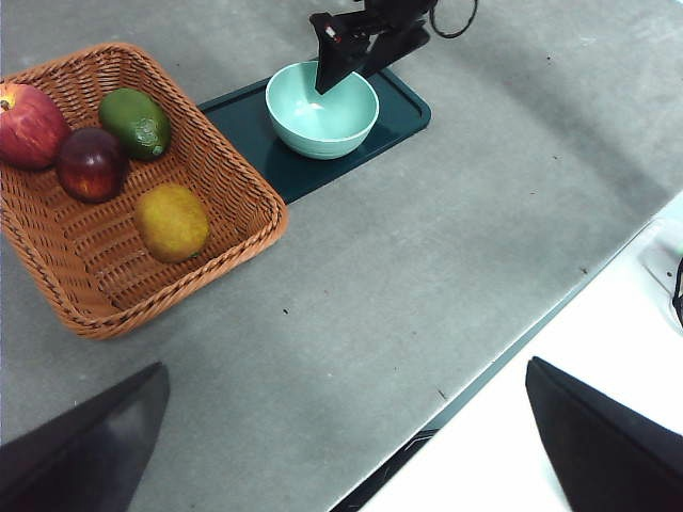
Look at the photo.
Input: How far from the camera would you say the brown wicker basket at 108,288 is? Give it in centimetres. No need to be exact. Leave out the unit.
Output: 42
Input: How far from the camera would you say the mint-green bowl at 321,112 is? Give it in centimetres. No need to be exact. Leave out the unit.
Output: 56
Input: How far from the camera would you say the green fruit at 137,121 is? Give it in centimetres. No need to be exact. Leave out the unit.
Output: 46
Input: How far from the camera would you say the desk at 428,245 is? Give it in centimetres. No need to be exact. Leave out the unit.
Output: 51
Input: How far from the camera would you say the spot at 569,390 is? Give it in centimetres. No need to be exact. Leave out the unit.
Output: 10
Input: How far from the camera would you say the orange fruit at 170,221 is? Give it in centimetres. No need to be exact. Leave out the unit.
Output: 41
